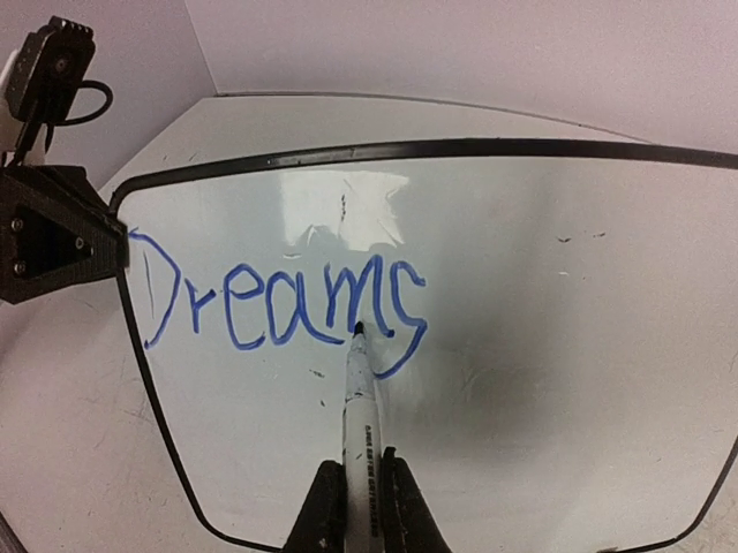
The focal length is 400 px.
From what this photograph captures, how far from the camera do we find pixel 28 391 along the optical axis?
12.41 inches

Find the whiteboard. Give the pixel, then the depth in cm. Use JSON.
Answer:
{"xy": [577, 369], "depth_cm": 13.8}

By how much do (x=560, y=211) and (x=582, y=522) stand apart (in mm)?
164

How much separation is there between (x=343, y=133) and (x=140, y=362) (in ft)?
1.395

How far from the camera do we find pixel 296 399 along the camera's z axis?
0.516ft

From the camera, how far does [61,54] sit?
13.8 cm

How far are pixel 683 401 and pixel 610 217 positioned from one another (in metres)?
0.096

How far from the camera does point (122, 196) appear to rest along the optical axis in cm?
14.7

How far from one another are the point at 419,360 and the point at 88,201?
165 mm

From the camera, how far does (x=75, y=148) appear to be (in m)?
0.513

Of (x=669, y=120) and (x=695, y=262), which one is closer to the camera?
(x=695, y=262)

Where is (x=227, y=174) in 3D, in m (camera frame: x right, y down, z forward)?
(-0.048, -0.037, 0.135)

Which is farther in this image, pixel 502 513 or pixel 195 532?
pixel 195 532

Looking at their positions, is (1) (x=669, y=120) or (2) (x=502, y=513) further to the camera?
(1) (x=669, y=120)

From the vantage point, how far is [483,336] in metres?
0.141

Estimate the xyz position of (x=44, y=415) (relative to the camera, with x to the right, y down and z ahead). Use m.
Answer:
(-0.317, 0.138, 0.295)

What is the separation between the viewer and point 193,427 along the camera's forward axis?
0.170 meters

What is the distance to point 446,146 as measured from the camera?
121 mm
